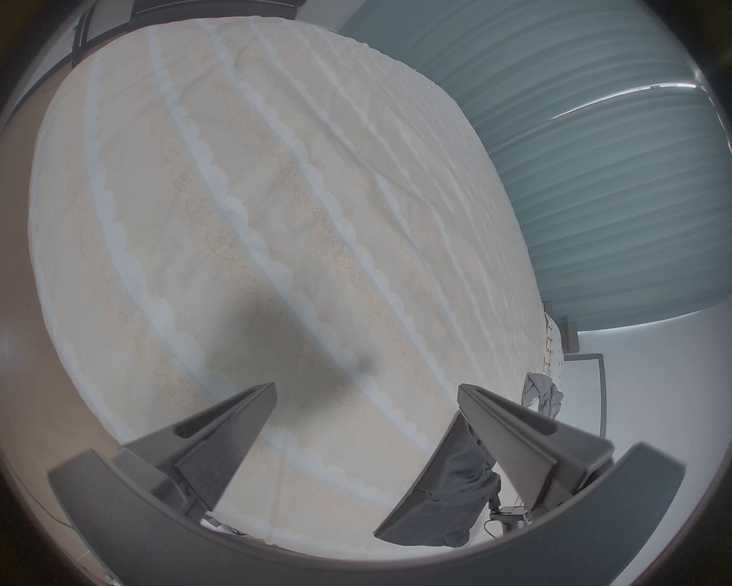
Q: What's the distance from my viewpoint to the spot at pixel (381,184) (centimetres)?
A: 20.9 cm
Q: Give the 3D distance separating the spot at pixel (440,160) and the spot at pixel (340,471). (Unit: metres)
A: 0.503 m
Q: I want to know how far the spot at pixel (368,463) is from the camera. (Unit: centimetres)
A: 14.6 cm
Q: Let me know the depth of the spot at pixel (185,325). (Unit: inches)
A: 3.6 in
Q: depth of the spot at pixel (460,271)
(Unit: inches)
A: 11.8 in
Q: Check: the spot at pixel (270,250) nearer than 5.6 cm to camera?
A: nope
